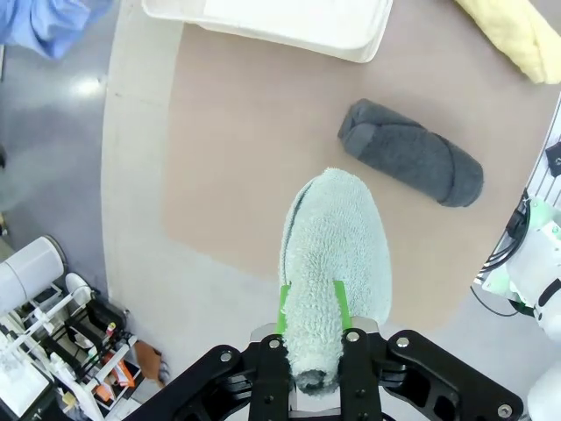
<question>Which is farther from the spot the photo was taken from, the pale grey-green terry cone towel at [337, 255] or the point at [79, 319]? Answer in a sentence.</question>
<answer>The point at [79, 319] is further away.</answer>
<question>What's the range from the camera to the point at [124, 114]? No need to be exact. Tell me briefly.</question>
<answer>Around 156cm.</answer>
<question>Which is farther out, the point at [5, 220] or the point at [97, 332]? Tell me briefly.</question>
<answer>Looks like the point at [5, 220].</answer>
<question>The point at [202, 289] further away than the point at [331, 266]?</question>
<answer>Yep</answer>
<question>Checking: how far is the point at [358, 89] from my camera right now? No need to be exact. Answer in a sentence.</question>
<answer>Its depth is about 41cm.</answer>
